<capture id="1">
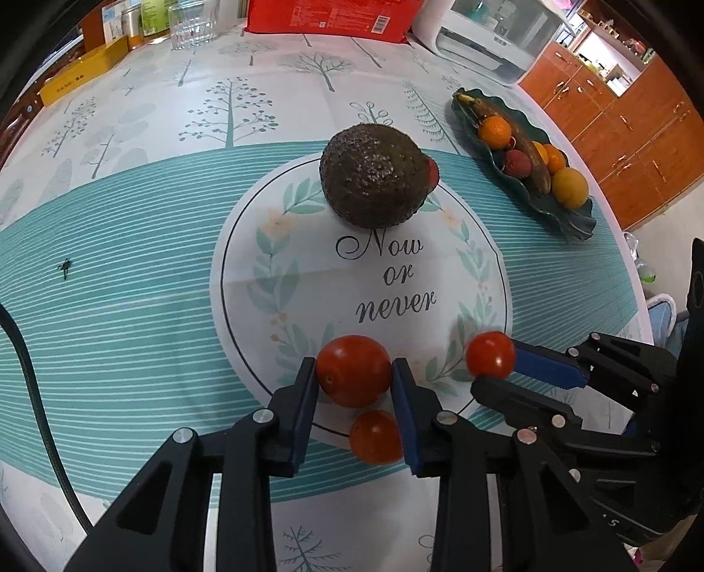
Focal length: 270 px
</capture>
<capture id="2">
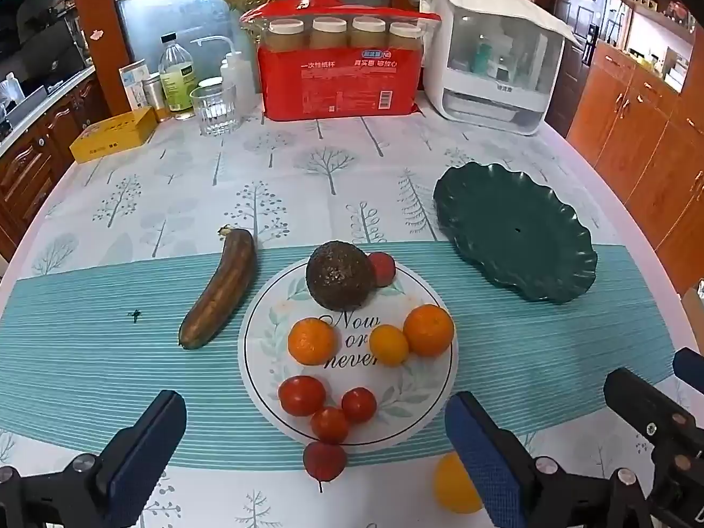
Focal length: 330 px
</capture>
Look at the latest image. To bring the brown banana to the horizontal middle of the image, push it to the right.
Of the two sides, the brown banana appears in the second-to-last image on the right.
